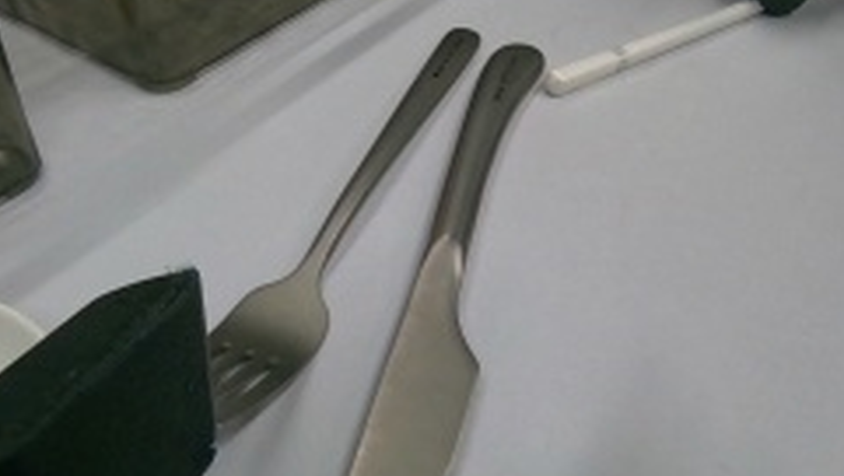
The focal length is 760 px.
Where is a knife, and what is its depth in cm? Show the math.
Position in the image: (422, 404)
Edge pixels: (391, 354), (474, 381)
Apparent size = sqrt((474 - 391)**2 + (381 - 354)**2) = 87 px
Physical size ~ 2.0 cm
Depth = focal length * physical size / apparent size = 760 * 2.0 / 87 = 17.5 cm
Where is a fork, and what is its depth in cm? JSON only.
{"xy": [264, 337], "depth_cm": 17.7}
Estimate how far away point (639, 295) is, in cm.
20.3
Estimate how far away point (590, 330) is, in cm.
19.2
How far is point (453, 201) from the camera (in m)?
0.214
